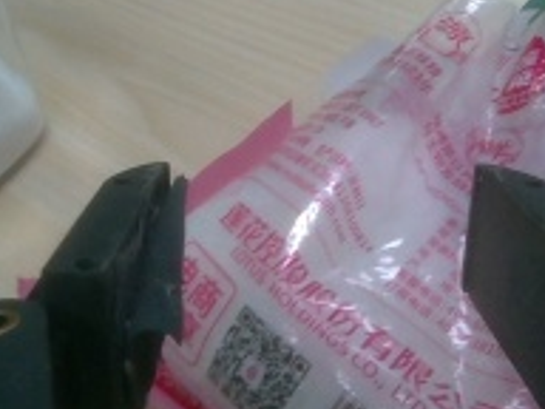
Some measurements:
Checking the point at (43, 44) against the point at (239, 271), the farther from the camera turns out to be the point at (43, 44).
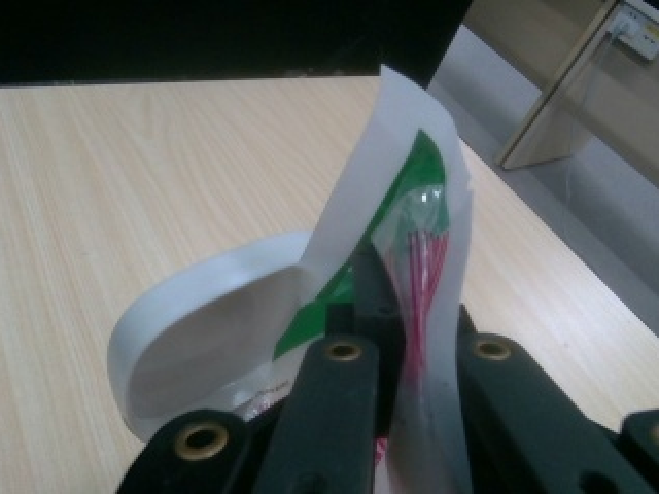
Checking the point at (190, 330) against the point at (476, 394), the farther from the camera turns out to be the point at (190, 330).
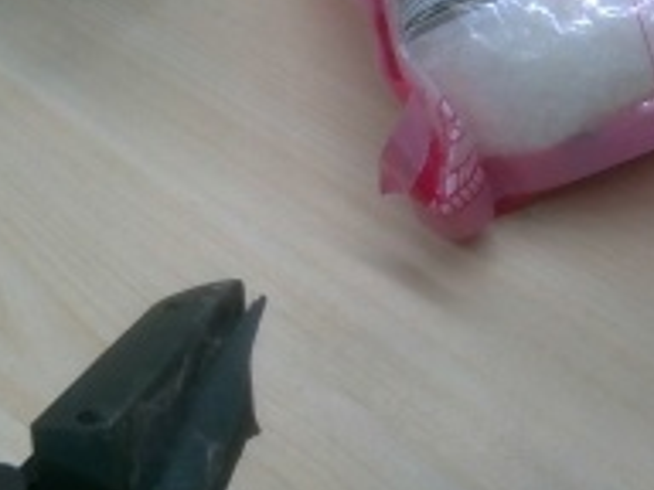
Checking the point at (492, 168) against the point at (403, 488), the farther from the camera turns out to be the point at (492, 168).
